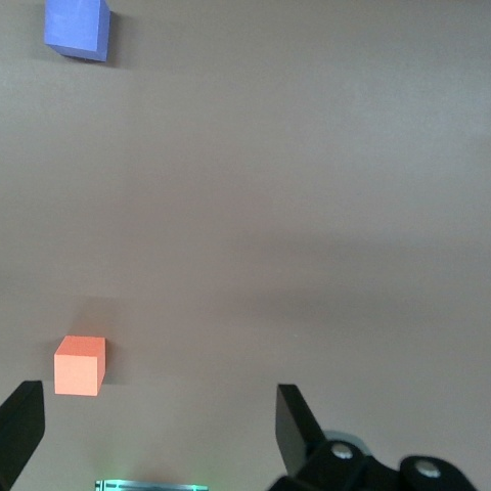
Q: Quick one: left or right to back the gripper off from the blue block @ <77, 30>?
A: Right
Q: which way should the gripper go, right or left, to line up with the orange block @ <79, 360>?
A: Left
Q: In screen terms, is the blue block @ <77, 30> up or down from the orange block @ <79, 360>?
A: Up
